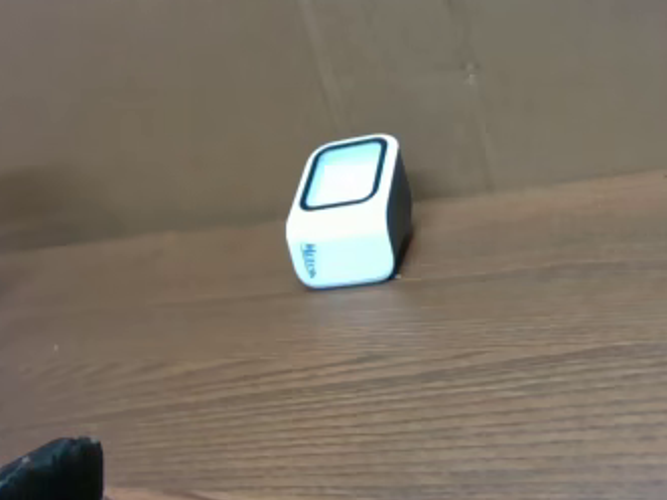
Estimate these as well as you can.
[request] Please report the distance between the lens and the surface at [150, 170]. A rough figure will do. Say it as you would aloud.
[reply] eight hundred millimetres
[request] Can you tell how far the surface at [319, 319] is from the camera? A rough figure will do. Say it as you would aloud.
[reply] five hundred nineteen millimetres
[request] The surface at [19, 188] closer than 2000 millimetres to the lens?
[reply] yep
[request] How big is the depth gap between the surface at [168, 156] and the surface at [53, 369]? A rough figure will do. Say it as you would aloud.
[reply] one hundred ninety-four millimetres
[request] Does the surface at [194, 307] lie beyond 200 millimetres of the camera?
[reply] yep
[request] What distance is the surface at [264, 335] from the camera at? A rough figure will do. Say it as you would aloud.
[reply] five hundred twenty-three millimetres
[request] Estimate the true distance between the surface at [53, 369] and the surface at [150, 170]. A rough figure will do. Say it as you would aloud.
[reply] two hundred ninety-one millimetres
